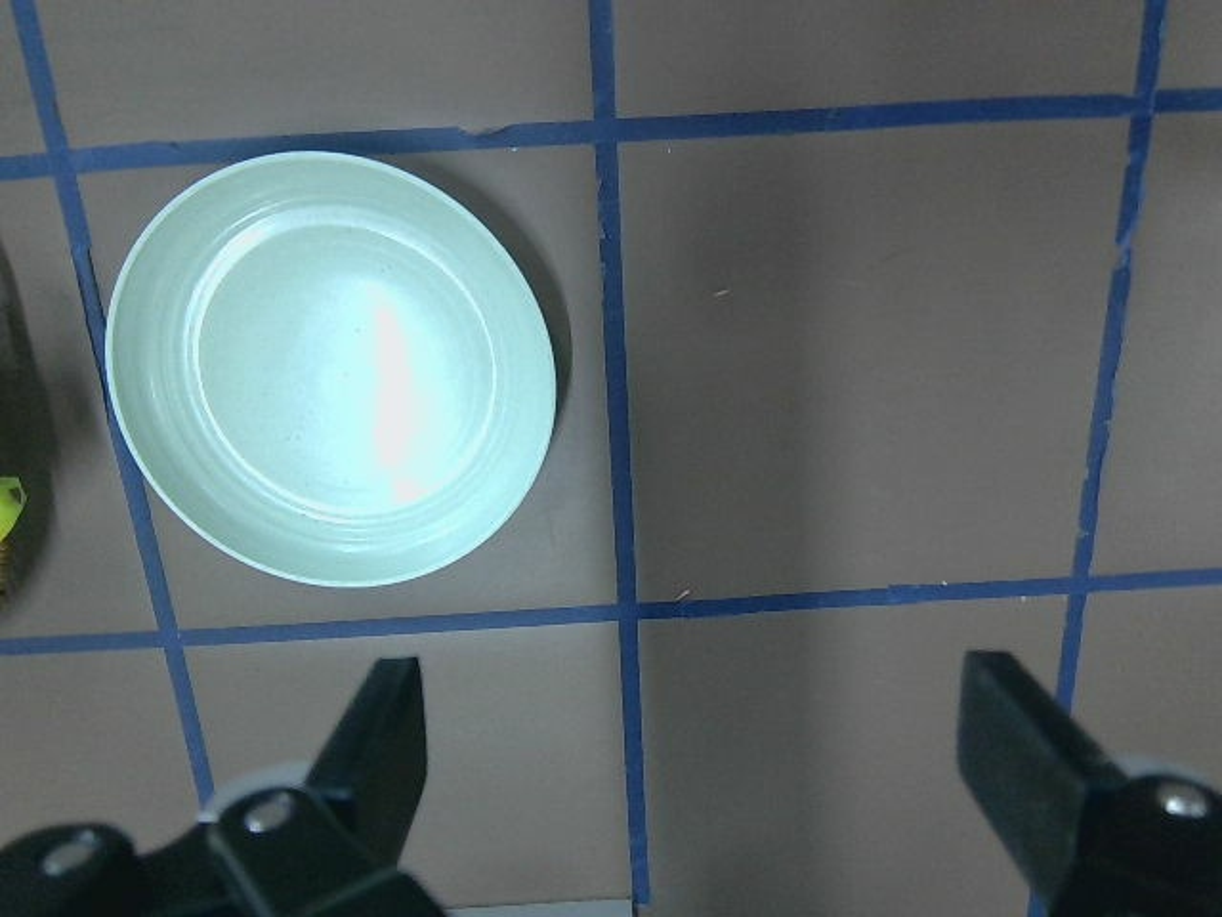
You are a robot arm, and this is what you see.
Q: What's the distance to the plate from the camera position?
A: Approximately 42.0 cm.
Q: Please check if the plate's width goes beyond 8 cm. Return a boolean.
A: True
